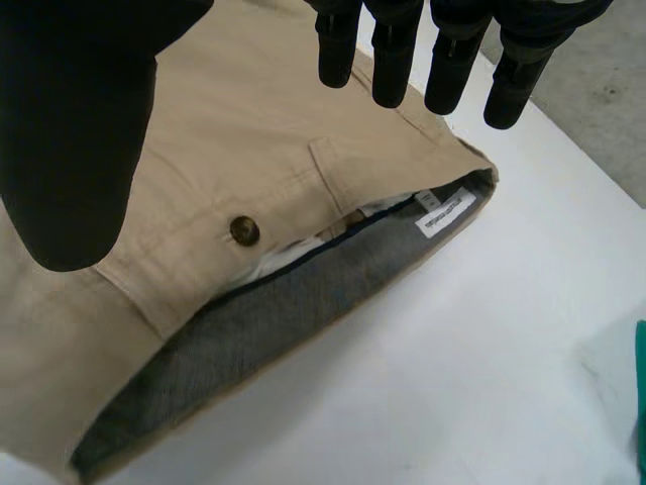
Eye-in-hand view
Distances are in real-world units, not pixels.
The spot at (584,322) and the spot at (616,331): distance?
approximately 1.5 inches

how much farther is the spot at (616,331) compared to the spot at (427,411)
approximately 4.6 inches

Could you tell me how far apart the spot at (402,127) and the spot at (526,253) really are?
approximately 6.4 inches

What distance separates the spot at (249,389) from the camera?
approximately 8.0 inches

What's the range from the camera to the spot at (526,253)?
approximately 14.3 inches

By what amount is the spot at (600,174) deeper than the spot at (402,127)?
approximately 8.0 inches

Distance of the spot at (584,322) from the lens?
approximately 13.3 inches

